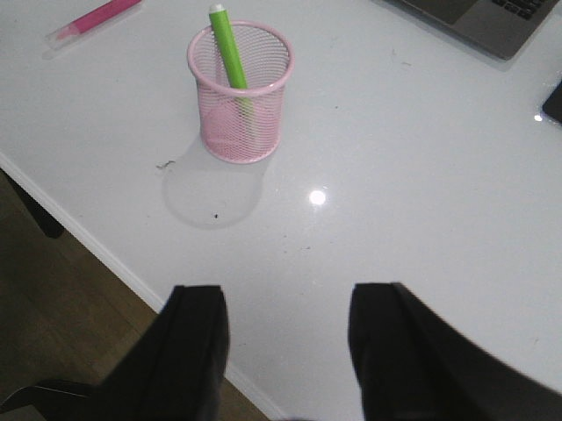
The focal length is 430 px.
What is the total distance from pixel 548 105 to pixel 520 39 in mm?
104

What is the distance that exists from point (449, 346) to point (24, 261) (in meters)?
1.34

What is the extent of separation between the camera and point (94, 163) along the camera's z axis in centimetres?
41.4

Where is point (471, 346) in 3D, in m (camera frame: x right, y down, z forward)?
(0.037, 0.028, 0.083)

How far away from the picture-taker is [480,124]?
1.572 ft

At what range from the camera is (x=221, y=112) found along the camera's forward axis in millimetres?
367

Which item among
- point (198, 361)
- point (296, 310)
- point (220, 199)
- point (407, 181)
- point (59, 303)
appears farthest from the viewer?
point (59, 303)

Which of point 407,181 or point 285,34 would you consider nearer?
point 407,181

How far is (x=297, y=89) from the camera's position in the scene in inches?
19.12

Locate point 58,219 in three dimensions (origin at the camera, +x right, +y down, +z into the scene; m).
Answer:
(-0.193, 0.017, 0.382)

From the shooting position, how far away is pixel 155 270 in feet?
1.20

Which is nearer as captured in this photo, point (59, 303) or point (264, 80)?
point (264, 80)

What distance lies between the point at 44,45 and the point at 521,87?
0.55m

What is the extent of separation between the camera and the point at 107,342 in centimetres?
110.2

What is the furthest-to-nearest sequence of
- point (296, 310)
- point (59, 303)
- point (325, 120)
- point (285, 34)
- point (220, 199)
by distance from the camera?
point (59, 303), point (285, 34), point (325, 120), point (220, 199), point (296, 310)

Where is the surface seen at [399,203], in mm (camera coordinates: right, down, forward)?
(117, 3, 418)

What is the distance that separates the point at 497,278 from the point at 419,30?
334 mm

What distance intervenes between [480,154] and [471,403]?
43.6 cm

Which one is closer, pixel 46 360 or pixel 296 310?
pixel 296 310

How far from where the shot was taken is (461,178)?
17.27 inches

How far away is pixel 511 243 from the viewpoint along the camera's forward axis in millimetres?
404

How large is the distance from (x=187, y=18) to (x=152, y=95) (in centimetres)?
13.2

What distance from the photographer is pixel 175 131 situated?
0.44 m
